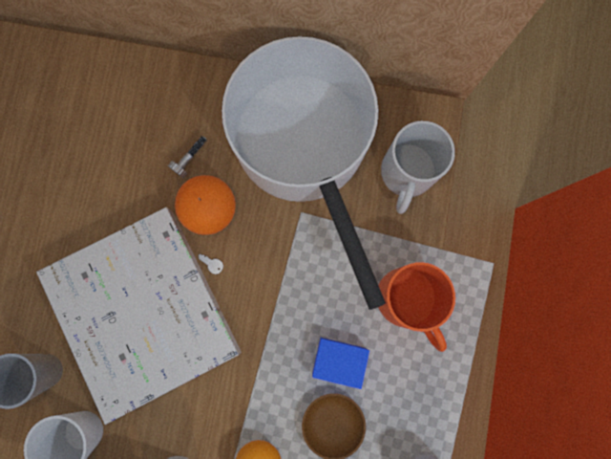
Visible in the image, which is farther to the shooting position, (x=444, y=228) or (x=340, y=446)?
(x=444, y=228)

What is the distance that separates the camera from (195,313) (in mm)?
732

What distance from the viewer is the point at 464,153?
4.963 feet

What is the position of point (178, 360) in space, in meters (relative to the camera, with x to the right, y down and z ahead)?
(-0.172, 0.177, 0.723)

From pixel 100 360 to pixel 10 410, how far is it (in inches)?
6.25

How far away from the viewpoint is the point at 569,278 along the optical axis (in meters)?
1.116

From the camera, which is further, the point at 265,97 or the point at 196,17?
the point at 265,97

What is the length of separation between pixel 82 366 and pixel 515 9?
69.5cm

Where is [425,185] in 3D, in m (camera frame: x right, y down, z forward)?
(0.161, -0.058, 0.721)

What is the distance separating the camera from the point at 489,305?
4.781 feet

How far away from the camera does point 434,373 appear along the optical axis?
0.757m

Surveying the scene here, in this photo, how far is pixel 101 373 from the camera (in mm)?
721

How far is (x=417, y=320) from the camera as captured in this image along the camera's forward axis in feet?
2.501

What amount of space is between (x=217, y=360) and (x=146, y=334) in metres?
0.102

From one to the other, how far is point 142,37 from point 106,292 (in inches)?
15.58

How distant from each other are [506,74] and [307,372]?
3.842 feet

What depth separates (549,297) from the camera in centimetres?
119.1

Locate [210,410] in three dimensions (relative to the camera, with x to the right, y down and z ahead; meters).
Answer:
(-0.133, 0.253, 0.751)

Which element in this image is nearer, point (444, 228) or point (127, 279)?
point (127, 279)

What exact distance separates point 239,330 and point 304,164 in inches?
10.15

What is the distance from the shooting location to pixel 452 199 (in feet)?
4.906
